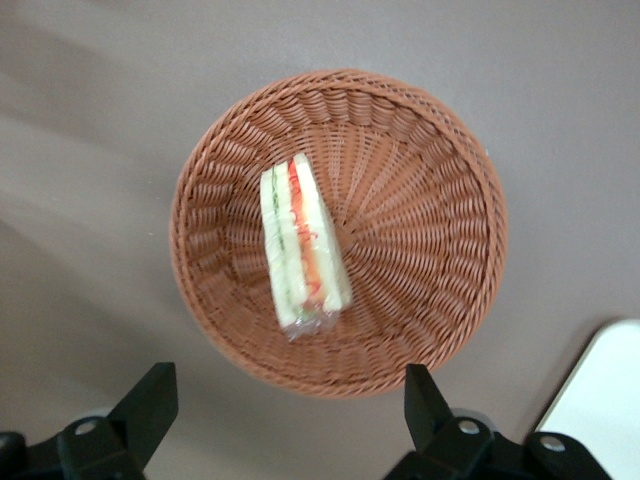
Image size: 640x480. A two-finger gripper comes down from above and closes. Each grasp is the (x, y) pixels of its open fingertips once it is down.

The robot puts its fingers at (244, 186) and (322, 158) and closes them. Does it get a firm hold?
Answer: No

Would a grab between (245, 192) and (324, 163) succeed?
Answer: No

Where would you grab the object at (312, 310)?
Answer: [[255, 265], [344, 235]]

